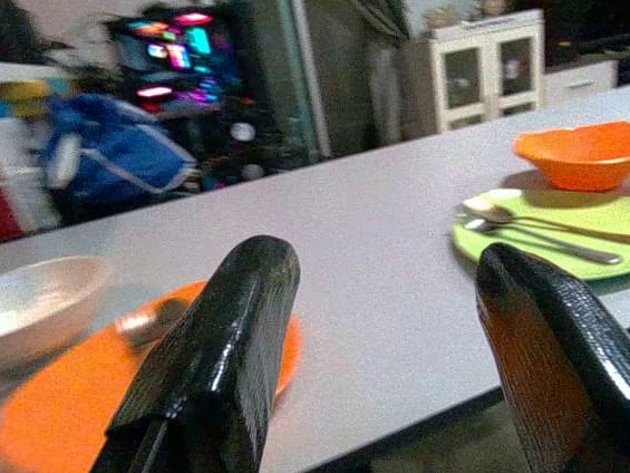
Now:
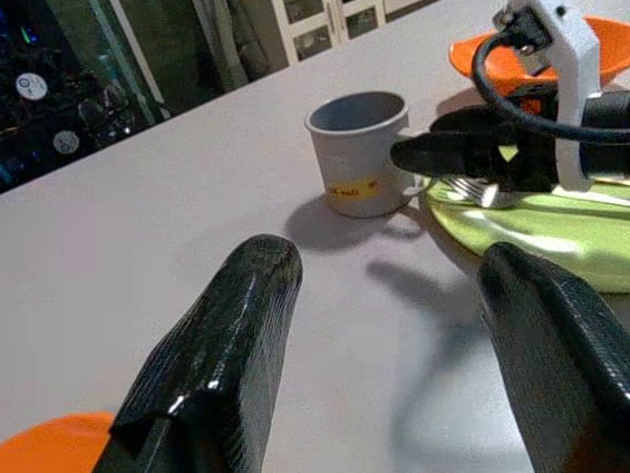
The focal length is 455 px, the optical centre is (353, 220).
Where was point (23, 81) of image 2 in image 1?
[237, 128]
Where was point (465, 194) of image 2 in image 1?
[480, 227]
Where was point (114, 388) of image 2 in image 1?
hidden
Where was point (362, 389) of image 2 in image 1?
[364, 306]
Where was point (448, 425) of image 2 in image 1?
[399, 327]
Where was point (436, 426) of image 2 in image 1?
[393, 326]
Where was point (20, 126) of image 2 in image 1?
[228, 157]
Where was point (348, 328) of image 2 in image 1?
[372, 281]
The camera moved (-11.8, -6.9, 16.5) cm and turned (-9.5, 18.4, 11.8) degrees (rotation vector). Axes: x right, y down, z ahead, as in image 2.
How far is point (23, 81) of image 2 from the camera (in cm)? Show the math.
In image 1: (237, 128)
Lens distortion: small
Without the rotation = (237, 128) rotated by (9.5, -18.4, -11.8) degrees = (20, 73)
Shift in y = 73 - 81 = -8 px, too small to triangulate
Depth by eye: about 83.4 cm
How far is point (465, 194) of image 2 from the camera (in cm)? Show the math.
In image 1: (480, 227)
Lens distortion: small
Without the rotation = (480, 227) rotated by (9.5, -18.4, -11.8) degrees = (323, 141)
Shift in x = 323 - 465 = -142 px
Pixels from centre = 323 - 353 = -30 px
Depth = (focal length * move right - pixels from centre * move ahead) / shift = (455 * (-11.8) - (-30) * 16.5) / (-142) = (-5369 - (-495)) / (-142) = -4874 / (-142) = 34.3 cm
